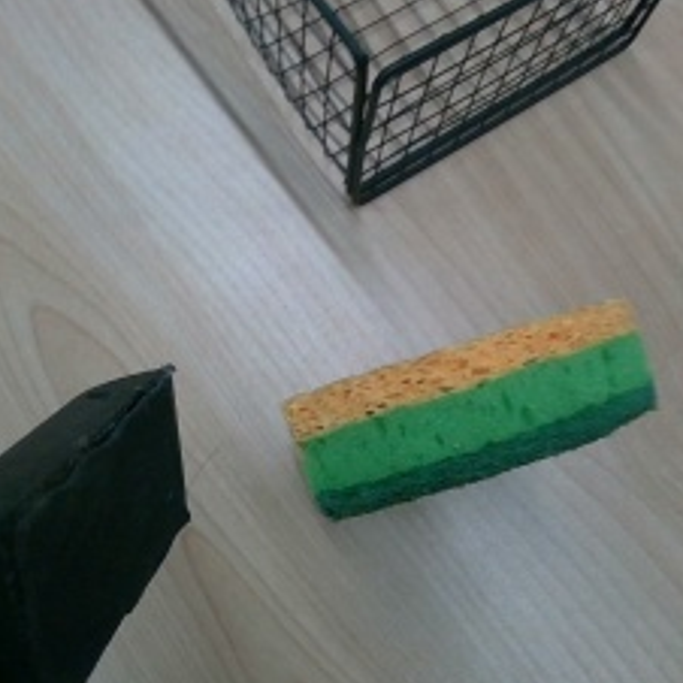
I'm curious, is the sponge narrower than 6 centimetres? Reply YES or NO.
YES.

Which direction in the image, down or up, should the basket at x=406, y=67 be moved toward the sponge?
down

